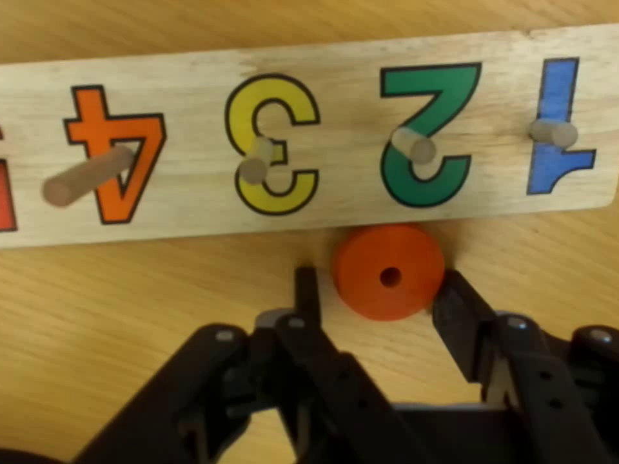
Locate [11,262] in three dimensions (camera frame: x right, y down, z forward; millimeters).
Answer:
(-102, 10, 159)

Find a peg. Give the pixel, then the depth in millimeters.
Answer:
[255,167], 109 millimeters

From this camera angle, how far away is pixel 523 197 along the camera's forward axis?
14.7 centimetres

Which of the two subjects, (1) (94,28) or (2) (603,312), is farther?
(2) (603,312)

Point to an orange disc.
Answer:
[389, 254]

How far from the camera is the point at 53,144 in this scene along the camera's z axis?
5.27 inches

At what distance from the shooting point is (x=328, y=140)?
13.7 cm

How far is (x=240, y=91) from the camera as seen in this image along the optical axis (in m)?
0.131

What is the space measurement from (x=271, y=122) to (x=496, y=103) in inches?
2.52

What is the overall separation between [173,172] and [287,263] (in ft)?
0.166

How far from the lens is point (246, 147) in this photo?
137 millimetres

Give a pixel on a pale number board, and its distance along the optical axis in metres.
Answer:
(337,148), 0.138 metres

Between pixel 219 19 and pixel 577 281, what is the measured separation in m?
0.150

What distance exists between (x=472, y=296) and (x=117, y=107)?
117 mm

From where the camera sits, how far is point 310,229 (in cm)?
16.0

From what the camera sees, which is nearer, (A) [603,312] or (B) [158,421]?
(B) [158,421]

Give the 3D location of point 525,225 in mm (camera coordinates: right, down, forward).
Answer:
(74, -2, 164)

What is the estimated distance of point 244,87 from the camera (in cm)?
13.1

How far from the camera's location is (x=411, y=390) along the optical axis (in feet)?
0.616

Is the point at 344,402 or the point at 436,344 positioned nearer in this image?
the point at 344,402
